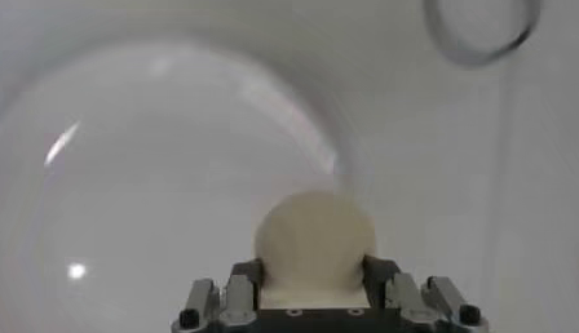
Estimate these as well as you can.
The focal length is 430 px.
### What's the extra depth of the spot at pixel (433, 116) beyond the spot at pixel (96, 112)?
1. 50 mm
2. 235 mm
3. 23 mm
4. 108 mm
4.

